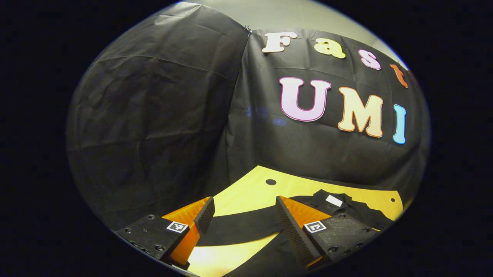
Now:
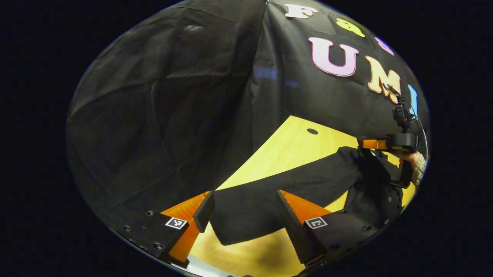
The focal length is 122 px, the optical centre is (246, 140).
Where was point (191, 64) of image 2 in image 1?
[165, 126]
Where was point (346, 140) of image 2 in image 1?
[304, 189]
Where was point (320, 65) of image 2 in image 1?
[288, 112]
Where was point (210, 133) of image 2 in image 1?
[184, 178]
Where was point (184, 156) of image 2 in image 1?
[162, 194]
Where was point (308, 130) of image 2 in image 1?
[267, 181]
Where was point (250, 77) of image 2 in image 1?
[225, 128]
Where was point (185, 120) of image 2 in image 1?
[162, 169]
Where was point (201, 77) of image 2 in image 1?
[174, 136]
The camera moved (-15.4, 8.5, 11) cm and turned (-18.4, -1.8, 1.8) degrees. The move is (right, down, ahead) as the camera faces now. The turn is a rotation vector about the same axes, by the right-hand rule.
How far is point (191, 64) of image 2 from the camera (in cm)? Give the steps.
In image 1: (165, 126)
Lens distortion: too large to triangulate
Depth ≈ 29.6 cm
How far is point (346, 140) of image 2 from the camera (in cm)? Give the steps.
In image 1: (304, 189)
Lens distortion: too large to triangulate
Depth ≈ 40.5 cm
